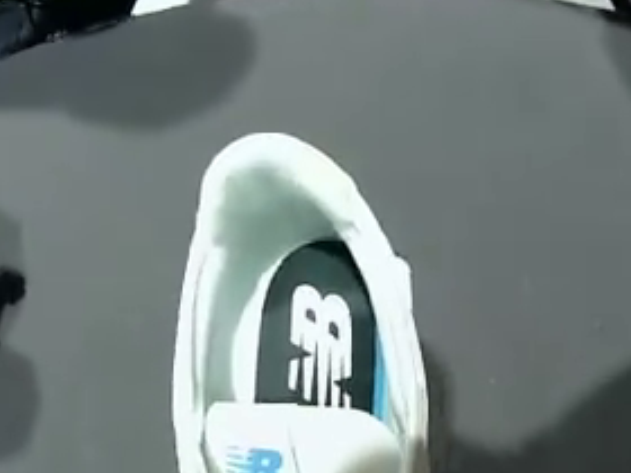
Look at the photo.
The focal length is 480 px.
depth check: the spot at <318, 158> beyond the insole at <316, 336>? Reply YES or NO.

NO.

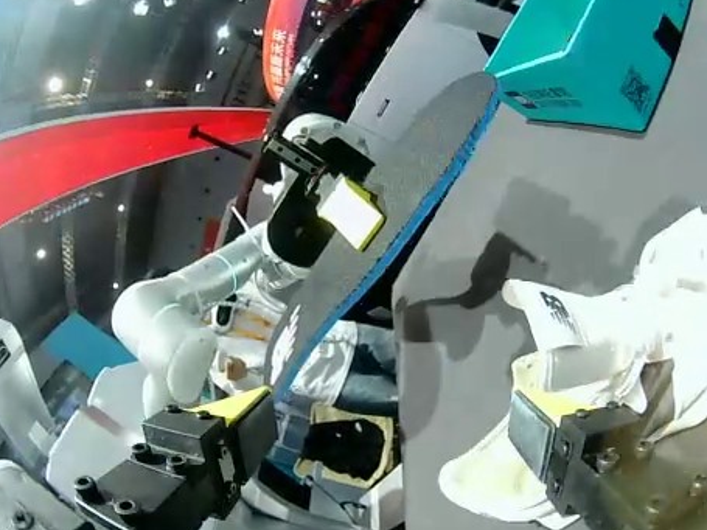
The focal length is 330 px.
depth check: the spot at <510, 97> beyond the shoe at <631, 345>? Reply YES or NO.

YES.

